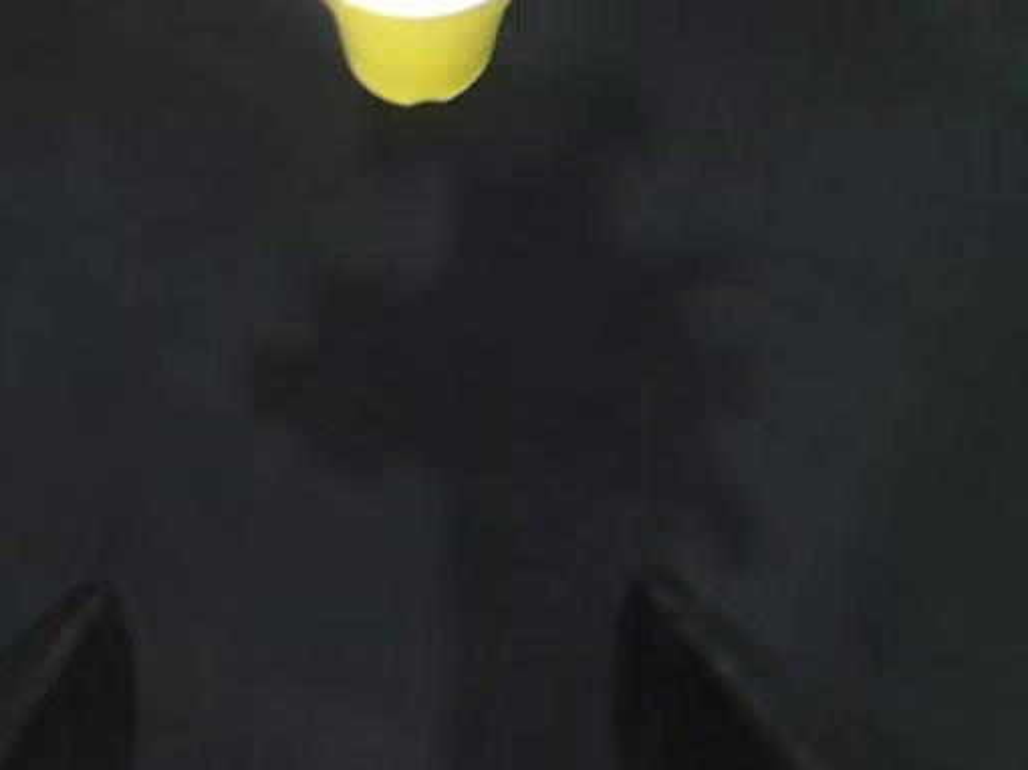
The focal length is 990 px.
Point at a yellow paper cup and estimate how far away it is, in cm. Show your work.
Position in the image: (416, 51)
Opposite edges: (345, 53), (490, 53)
Apparent size = 490 - 345 = 145 px
Physical size ≈ 4.0 cm
Depth = focal length × physical size / apparent size = 990 × 4.0 / 145 = 27.3 cm
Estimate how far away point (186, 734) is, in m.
0.285
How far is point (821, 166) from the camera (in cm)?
28.2
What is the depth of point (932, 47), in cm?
28.1
